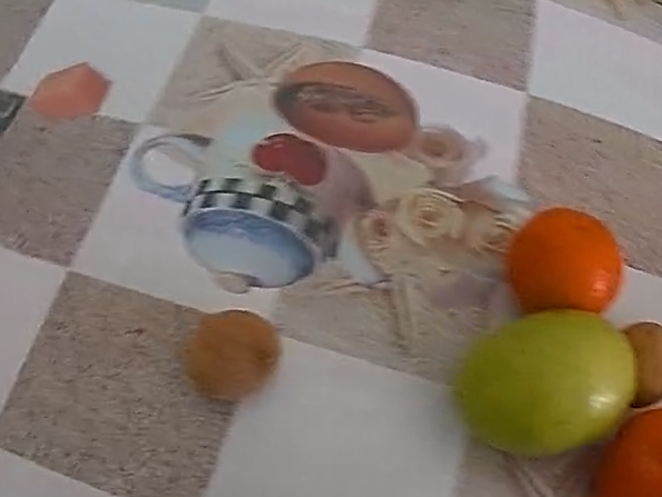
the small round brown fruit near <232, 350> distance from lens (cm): 18.0
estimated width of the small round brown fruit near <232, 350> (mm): 23
